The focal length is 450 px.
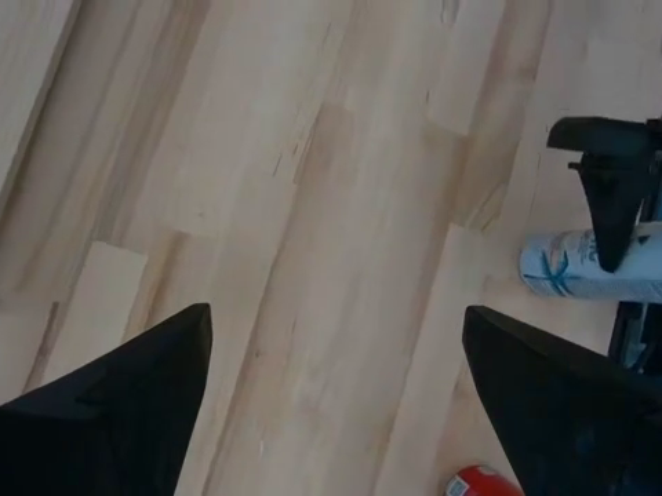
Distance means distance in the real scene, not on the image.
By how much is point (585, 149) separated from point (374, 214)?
161 millimetres

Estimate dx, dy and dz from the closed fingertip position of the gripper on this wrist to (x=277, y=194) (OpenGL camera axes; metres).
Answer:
(-0.048, 0.063, -0.252)

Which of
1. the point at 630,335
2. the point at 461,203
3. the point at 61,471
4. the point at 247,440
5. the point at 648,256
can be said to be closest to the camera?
the point at 61,471

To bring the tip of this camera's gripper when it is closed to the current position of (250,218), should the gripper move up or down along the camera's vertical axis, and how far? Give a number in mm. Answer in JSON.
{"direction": "up", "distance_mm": 44}

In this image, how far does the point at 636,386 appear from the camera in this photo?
70 millimetres

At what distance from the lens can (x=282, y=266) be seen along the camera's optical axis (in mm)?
361

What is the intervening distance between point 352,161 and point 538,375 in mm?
312

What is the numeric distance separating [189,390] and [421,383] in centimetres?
33.4

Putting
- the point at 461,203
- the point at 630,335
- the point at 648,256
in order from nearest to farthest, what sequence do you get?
the point at 648,256 → the point at 461,203 → the point at 630,335

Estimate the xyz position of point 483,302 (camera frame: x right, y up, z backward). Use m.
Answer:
(0.136, -0.049, -0.408)

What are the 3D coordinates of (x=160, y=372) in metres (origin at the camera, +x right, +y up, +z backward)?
(-0.027, -0.020, -0.069)

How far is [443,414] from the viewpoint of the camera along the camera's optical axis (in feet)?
1.290

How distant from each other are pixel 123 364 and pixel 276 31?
1.177 feet

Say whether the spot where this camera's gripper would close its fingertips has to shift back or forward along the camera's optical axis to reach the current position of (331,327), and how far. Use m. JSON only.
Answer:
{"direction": "forward", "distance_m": 0.260}

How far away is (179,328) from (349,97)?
0.333 meters

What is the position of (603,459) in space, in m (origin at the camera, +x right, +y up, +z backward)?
(0.041, -0.032, -0.069)

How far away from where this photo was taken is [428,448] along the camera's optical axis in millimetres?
388

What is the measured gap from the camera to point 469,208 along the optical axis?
1.336ft

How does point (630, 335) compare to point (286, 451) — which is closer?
point (286, 451)

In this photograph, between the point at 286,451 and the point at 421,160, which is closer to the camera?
the point at 286,451

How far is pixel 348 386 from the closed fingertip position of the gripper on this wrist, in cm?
27.9

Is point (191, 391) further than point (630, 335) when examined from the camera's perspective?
No

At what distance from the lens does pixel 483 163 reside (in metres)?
0.412

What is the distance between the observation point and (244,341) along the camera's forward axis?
35.1cm

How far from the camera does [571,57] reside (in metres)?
0.442

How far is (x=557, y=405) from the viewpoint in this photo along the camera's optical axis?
0.256ft

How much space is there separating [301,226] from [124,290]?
5.71 inches
